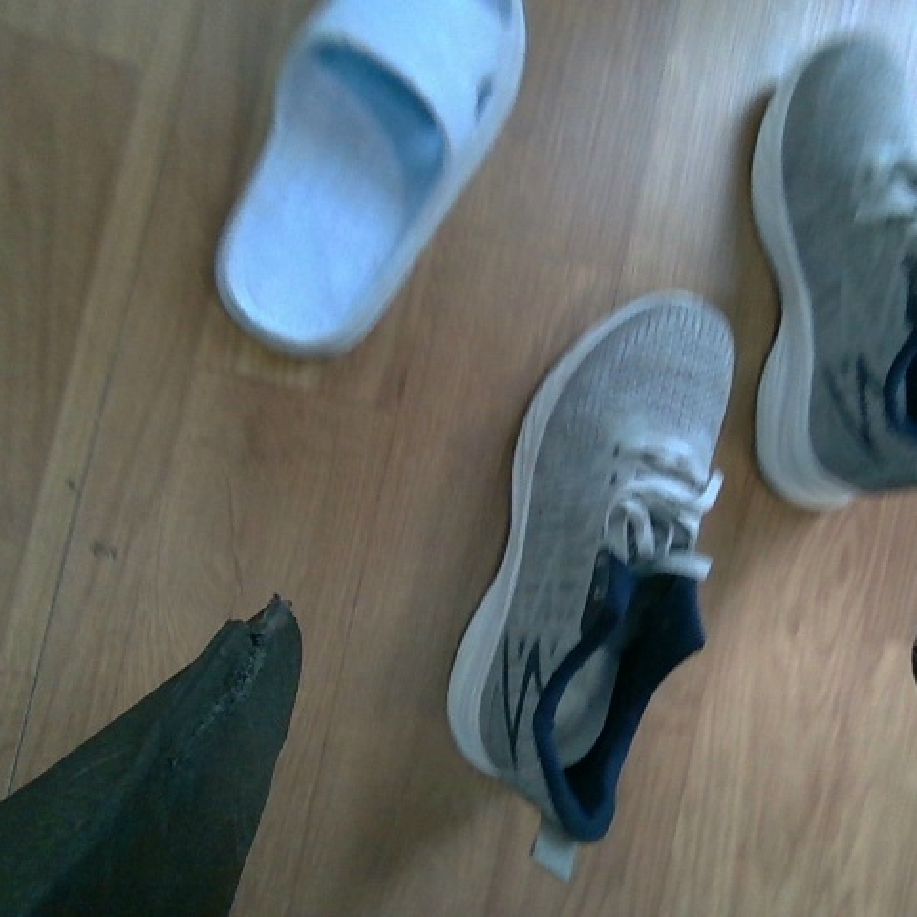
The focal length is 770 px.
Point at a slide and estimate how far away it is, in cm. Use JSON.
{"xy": [373, 165], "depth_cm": 34.9}
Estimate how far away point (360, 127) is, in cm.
34.4
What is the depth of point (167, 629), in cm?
35.3
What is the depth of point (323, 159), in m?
0.34
